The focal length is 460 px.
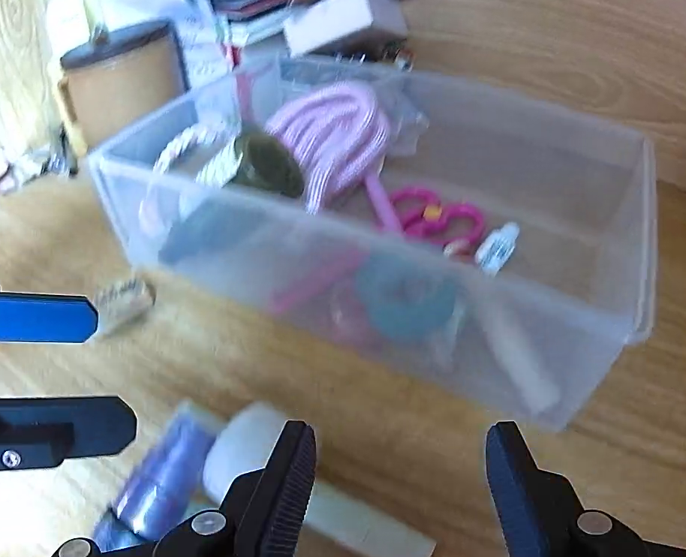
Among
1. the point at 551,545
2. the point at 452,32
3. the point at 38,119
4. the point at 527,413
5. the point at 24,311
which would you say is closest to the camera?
the point at 551,545

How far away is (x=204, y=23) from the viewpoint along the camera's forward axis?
30.1cm

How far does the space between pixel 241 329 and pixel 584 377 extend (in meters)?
0.156

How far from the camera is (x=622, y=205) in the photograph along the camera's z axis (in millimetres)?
230

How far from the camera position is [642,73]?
0.270 meters

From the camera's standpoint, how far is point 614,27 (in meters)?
0.261

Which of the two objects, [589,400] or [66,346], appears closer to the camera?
[589,400]

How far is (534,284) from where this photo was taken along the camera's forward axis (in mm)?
232

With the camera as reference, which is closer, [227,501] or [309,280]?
[227,501]

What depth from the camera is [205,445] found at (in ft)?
0.464

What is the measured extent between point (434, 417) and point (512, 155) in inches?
6.58

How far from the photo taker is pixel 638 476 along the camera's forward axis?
14.9cm

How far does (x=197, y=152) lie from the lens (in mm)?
251

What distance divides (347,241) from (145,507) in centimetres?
11.1

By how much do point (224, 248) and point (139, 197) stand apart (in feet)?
0.178

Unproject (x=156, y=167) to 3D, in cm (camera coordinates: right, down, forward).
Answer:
(-10.4, -6.3, 23.9)

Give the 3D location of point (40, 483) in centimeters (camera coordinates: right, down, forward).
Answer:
(-14.2, 8.7, 16.4)

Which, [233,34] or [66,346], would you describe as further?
[233,34]

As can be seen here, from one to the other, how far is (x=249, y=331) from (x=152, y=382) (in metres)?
0.054

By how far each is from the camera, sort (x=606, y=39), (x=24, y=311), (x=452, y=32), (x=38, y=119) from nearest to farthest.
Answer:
(x=24, y=311), (x=606, y=39), (x=452, y=32), (x=38, y=119)

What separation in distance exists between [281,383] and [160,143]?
15.5cm

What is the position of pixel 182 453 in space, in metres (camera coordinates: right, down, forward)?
(-0.054, 0.056, 0.138)

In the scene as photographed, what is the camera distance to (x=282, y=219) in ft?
0.540
